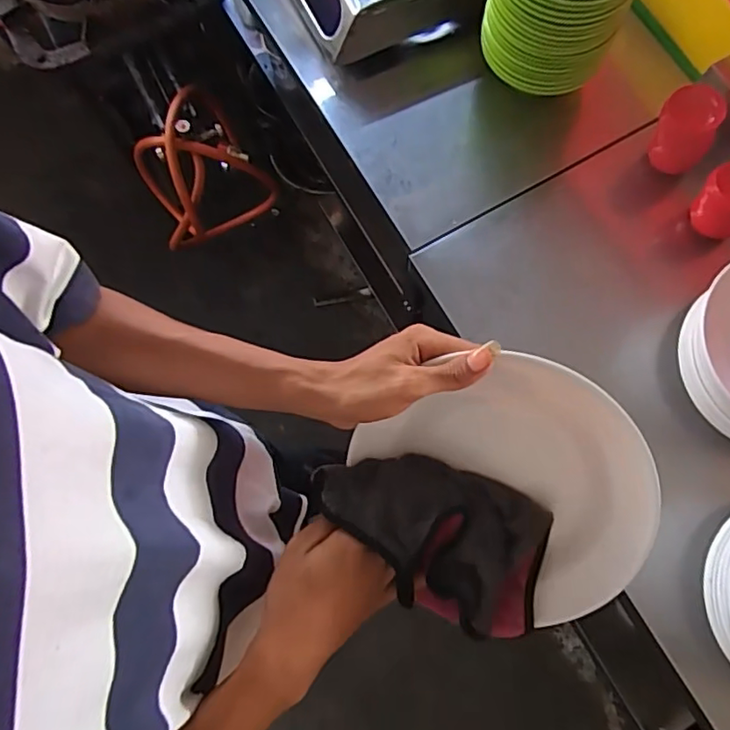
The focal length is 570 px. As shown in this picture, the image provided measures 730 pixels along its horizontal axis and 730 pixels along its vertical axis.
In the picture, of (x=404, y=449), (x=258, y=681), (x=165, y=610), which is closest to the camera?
(x=165, y=610)

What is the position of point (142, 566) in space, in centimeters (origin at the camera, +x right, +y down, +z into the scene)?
(-11.6, 10.6, 31.1)

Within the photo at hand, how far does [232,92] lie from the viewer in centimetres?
161.1

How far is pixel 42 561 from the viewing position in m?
0.25

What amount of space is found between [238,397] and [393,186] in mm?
494

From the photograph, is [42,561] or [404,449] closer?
[42,561]

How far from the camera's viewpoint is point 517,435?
1.354 feet

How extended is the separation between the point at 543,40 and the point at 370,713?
1.58m

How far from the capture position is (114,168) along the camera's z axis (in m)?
2.17

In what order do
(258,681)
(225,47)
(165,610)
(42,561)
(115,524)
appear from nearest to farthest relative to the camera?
(42,561) → (115,524) → (165,610) → (258,681) → (225,47)

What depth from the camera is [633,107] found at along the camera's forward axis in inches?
39.56

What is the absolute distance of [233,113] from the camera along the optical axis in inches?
66.53

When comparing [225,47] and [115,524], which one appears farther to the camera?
[225,47]

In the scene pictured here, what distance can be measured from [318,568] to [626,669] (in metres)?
1.32

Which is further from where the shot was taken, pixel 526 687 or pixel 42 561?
pixel 526 687

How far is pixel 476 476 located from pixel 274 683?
0.20 meters

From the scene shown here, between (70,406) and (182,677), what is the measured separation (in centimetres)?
19.7

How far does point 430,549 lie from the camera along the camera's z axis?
41.9cm

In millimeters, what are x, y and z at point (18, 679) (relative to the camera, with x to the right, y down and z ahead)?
(-136, 125, 238)

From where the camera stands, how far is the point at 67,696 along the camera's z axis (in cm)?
26.6

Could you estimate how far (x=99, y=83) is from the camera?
1.18m

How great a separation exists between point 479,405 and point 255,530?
22.4 centimetres

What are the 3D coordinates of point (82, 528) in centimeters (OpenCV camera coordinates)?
(-13.0, 7.6, 27.6)
